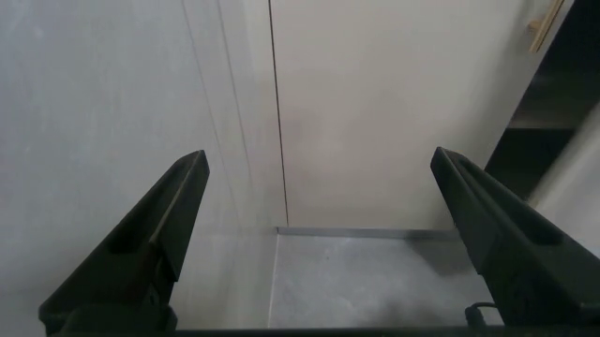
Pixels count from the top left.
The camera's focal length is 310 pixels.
camera range gap the floor near (x=376, y=280) over the point at (x=577, y=188) = 153 mm.
straight-line distance the floor near (x=376, y=280) to the point at (x=322, y=235) = 171 mm.
range to the point at (x=308, y=271) = 740 mm.
range to the point at (x=308, y=287) = 715 mm.
camera-nearest of the point at (x=322, y=235) and the point at (x=393, y=315) = The point at (x=393, y=315).
distance camera to the point at (x=369, y=238) = 789 mm.
the point at (x=307, y=227) observed depth = 774 mm.
